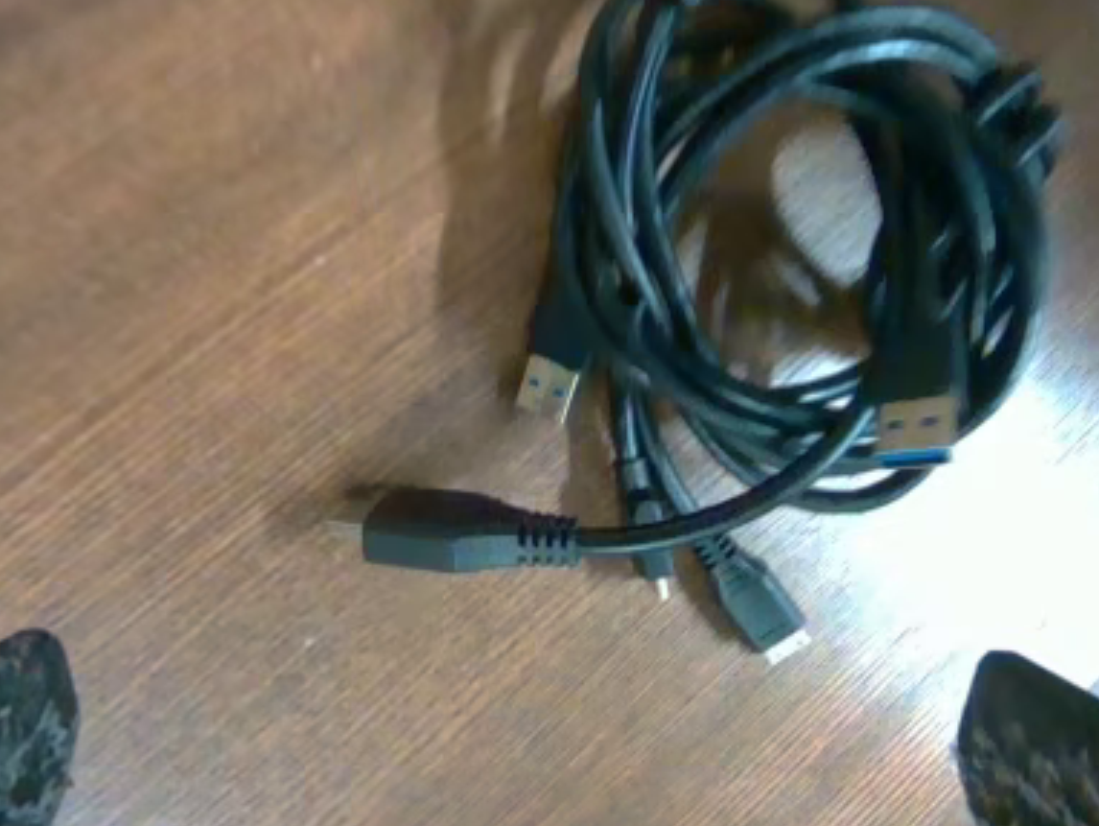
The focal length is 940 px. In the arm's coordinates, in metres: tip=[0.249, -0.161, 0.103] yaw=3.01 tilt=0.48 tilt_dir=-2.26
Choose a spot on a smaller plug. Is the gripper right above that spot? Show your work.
Smaller plug: at (430, 531)
Where the gripper would land: (399, 499)
Gap right in the image ≈ 0.005 m
Gap up in the image ≈ -0.004 m
Image right, in the arm's axes = (cos(yaw), sin(yaw)) = (cos(3.01), sin(3.01)) = (-0.991, 0.131)
Image up, in the arm's axes = (-sin(yaw), cos(yaw)) = (-0.131, -0.991)
Move = gap right × image right + gap up × image up = 0.005 × (-0.991, 0.131) + (-0.004) × (-0.131, -0.991) = (-0.004, 0.005) m
New position = tip + move = (0.249, -0.161) + (-0.004, 0.005) = (0.245, -0.156) m
Distance to move = √((-0.004)² + 0.005²) = 0.006 m
Lined up (within 0.02 m)? 0.006 < 0.02, so yes
